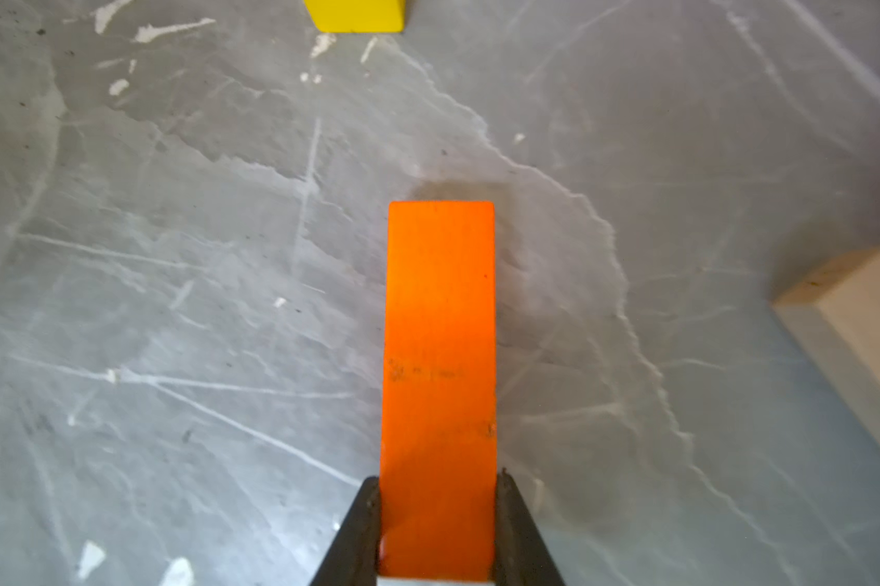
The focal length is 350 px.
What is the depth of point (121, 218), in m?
0.121
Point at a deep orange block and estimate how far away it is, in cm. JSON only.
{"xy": [438, 360], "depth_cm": 8.9}
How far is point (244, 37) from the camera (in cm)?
12.5
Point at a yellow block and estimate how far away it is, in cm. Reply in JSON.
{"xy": [356, 7], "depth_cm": 11.2}
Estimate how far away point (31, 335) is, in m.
0.119
